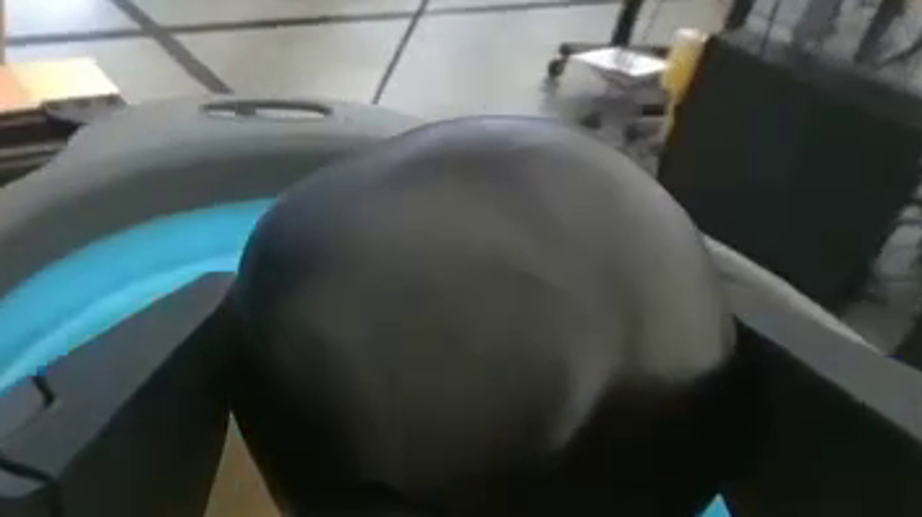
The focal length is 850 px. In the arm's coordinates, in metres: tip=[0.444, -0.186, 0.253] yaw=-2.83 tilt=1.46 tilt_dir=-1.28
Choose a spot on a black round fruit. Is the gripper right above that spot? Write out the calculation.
Black round fruit: pixel (476, 353)
Going straight down, the gripper lands at: (477, 306)
Offset right in the image ≈ -0.006 m
Offset up in the image ≈ -0.028 m
Image right, in the arm's axes = (cos(yaw), sin(yaw)) = (cos(-2.83), sin(-2.83)) = (-0.952, -0.307)
Image up, in the arm's axes = (-sin(yaw), cos(yaw)) = (0.307, -0.952)
Move = offset right × image right + offset up × image up = -0.006 × (-0.952, -0.307) + (-0.028) × (0.307, -0.952) = (-0.003, 0.028) m
New position = tip + move = (0.444, -0.186) + (-0.003, 0.028) = (0.441, -0.158) m
Length of the move = √((-0.003)² + 0.028²) = 0.028 m
Lined up (within 0.02 m)? 0.028 ≥ 0.02, so no
